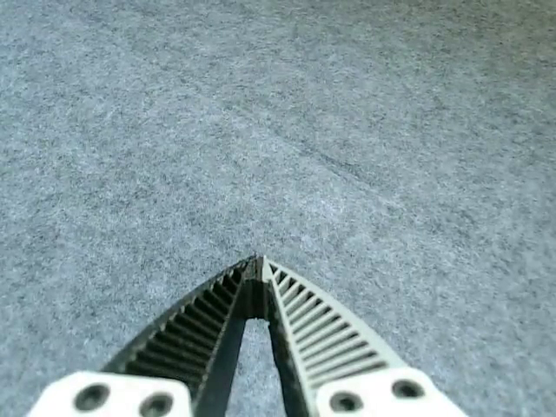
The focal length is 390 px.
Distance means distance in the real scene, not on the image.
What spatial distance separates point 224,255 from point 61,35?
0.545ft

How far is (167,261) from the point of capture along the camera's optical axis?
6.74 inches

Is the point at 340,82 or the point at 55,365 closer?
the point at 55,365

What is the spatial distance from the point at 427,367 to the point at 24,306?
0.538ft

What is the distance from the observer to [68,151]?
19.3 cm

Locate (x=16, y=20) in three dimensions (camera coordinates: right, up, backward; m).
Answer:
(-0.151, 0.109, -0.233)

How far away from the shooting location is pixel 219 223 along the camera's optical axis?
18.0 centimetres

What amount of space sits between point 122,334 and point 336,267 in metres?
0.093

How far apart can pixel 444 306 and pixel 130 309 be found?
133 mm

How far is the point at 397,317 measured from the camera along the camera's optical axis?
16.8 cm

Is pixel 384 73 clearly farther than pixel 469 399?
Yes

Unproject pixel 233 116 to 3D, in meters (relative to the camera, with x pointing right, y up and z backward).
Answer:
(-0.020, 0.045, -0.205)

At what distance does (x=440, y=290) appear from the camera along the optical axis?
0.175m

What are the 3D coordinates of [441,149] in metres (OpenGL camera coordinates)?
(0.090, 0.028, -0.208)

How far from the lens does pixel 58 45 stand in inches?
8.85

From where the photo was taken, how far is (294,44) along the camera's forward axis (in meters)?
0.231

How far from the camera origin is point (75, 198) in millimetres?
182

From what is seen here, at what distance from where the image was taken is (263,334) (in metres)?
0.157

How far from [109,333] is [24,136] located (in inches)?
4.27
